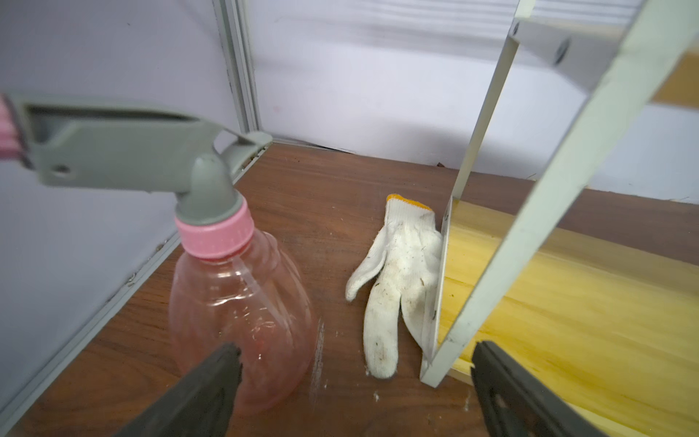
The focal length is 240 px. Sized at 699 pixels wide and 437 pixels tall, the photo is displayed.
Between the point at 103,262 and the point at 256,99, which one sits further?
the point at 256,99

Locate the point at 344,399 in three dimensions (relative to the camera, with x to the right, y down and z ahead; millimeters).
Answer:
(-6, 125, 178)

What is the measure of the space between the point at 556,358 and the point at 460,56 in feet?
1.258

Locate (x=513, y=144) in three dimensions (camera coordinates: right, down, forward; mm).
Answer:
(285, -118, 435)

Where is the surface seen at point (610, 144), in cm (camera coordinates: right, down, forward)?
(6.8, -1.8, 6.5)

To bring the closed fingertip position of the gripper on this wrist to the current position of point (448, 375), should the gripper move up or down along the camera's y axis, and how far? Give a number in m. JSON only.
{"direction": "down", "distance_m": 0.068}

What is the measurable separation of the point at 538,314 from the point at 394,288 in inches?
4.65

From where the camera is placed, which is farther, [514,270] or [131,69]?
[131,69]

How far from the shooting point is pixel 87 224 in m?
0.229

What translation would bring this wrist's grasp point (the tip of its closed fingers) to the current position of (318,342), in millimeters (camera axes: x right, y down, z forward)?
(-29, 49, 110)

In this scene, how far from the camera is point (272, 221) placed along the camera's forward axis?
0.308m

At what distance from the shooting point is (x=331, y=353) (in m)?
0.200

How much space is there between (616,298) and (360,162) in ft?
1.139

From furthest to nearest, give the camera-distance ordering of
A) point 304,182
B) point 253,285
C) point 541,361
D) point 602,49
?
point 304,182
point 541,361
point 253,285
point 602,49

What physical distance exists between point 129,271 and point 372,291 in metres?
0.271

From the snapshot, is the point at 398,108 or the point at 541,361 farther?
the point at 398,108

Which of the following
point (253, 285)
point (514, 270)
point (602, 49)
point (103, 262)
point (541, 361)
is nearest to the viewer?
point (602, 49)

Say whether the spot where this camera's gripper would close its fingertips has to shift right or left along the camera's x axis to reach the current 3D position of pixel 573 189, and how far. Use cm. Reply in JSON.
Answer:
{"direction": "right", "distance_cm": 6.8}

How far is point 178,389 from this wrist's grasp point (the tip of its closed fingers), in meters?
0.056

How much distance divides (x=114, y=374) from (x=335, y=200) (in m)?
0.261

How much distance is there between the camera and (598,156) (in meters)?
0.068

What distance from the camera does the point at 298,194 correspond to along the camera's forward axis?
13.90 inches

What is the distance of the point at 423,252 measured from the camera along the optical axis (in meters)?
0.263

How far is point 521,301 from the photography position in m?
0.210

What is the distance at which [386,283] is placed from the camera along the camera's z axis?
231mm

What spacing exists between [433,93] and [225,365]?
1.450ft

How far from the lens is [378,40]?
380mm
